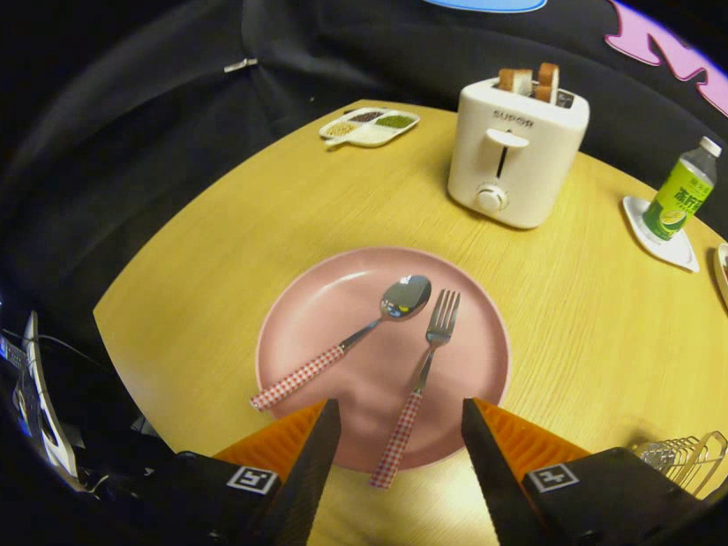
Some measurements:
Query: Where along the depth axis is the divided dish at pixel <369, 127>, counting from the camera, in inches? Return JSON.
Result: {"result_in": 19.6}
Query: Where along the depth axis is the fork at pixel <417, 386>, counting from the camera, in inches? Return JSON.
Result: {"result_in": 7.9}
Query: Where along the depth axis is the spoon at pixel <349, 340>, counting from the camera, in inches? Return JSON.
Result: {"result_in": 9.3}
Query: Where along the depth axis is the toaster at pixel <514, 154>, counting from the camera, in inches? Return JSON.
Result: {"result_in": 8.9}
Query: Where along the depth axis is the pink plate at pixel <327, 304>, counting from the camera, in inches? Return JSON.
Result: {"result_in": 10.4}
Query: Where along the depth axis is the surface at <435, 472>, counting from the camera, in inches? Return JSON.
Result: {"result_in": 6.5}
